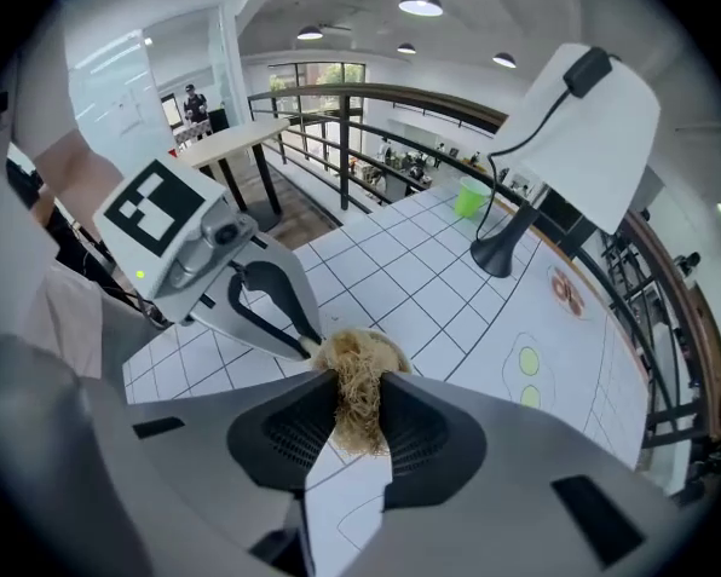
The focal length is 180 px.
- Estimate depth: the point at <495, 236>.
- 28.5 cm
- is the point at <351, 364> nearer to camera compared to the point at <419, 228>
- yes
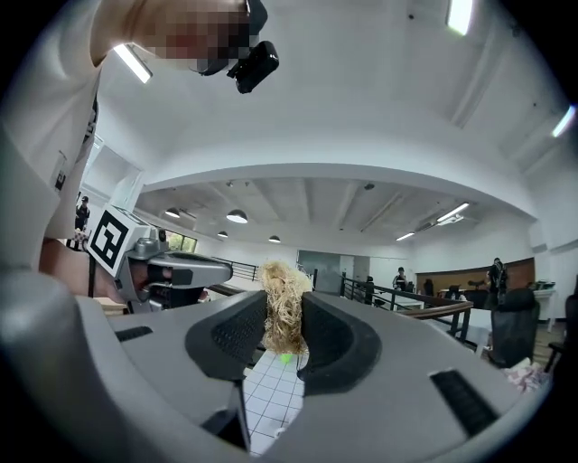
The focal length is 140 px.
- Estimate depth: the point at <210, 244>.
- 654.3 cm
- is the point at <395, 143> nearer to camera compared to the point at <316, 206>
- yes
